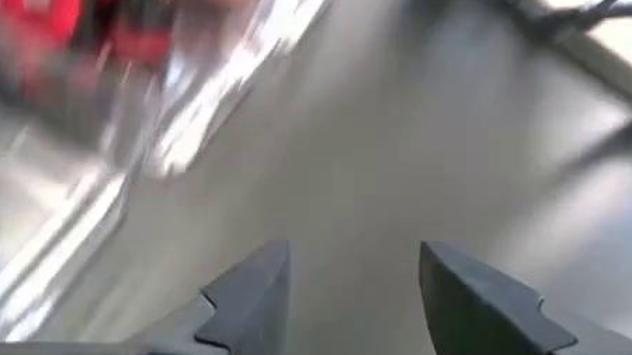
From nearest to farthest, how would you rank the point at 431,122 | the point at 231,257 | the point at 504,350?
the point at 504,350 < the point at 231,257 < the point at 431,122

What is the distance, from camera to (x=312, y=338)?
0.313 m

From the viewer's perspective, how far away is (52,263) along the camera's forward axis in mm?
274

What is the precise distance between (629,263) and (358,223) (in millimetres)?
311

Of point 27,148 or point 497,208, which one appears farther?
point 497,208

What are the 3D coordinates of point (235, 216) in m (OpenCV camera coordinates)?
(-0.059, 0.029, 0.332)

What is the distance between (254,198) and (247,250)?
0.041 m

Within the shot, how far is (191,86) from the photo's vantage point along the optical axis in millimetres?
366

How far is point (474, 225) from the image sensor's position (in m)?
0.412

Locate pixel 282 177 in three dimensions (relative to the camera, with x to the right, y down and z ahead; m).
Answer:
(-0.026, 0.000, 0.361)

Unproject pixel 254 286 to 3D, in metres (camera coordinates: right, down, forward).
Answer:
(-0.011, 0.019, 0.078)

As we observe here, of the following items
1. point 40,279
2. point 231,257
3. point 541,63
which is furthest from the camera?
point 541,63

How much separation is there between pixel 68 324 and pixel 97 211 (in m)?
0.073

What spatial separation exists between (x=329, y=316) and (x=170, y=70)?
0.228 m

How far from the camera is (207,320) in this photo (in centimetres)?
6.6

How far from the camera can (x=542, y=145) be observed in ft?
1.643

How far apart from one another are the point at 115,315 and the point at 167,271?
0.040 meters

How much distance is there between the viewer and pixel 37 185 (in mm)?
290

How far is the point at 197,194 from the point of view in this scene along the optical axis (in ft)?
1.079

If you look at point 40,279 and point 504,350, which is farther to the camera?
point 40,279

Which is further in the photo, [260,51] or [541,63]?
[541,63]

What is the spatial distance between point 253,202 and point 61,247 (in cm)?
13.0

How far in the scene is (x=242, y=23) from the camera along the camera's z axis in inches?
16.42
